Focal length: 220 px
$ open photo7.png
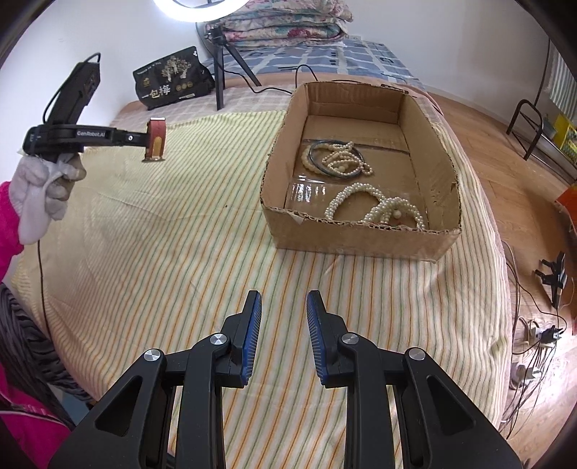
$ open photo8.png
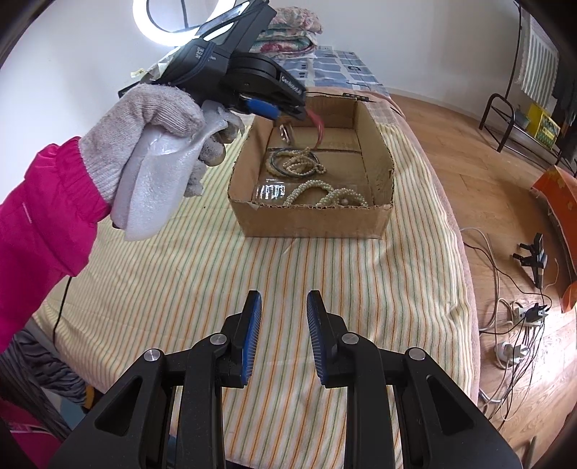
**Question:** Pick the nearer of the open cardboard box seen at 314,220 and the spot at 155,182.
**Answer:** The spot at 155,182

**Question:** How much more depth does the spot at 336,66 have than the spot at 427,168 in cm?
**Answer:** 46.7cm

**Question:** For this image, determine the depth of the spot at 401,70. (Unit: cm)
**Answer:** 110.7cm

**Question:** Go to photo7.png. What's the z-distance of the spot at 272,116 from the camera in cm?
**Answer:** 33.7cm

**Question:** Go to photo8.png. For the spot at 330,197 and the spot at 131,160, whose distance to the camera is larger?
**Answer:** The spot at 330,197

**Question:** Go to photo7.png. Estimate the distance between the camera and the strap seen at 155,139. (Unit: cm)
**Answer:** 20.9cm

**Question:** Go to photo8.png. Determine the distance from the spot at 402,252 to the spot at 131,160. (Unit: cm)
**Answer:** 26.8cm

